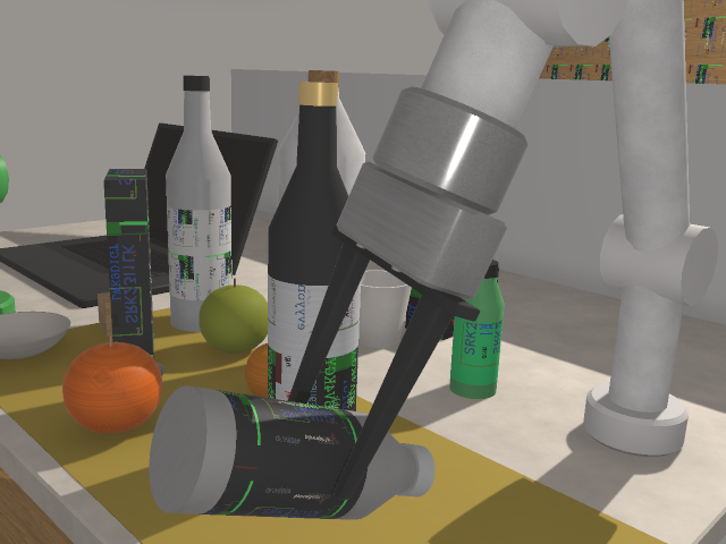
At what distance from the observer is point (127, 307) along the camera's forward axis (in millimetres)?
739

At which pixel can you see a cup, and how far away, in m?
(381,308), 0.828 m

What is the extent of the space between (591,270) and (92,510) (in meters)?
0.82

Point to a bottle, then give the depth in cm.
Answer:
[310,260], 54.8 cm

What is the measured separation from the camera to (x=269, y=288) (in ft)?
1.90

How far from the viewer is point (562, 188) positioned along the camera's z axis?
1.12 meters

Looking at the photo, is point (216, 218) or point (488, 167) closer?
point (488, 167)

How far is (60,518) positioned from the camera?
53.3 cm

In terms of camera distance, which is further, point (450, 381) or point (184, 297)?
point (184, 297)

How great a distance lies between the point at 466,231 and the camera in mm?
323

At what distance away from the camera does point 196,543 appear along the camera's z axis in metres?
0.48

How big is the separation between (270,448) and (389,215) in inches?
4.90

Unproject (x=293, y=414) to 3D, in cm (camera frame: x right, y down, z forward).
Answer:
(-3.5, 7.1, 35.9)

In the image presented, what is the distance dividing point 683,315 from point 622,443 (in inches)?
18.21

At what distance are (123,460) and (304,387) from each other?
256mm

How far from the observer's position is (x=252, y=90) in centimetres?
162.2

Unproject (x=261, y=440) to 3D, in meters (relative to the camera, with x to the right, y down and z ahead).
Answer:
(-0.047, 0.079, 0.336)

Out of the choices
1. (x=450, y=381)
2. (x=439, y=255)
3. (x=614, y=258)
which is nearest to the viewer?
(x=439, y=255)

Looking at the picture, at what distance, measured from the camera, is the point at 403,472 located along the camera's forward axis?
0.40 m
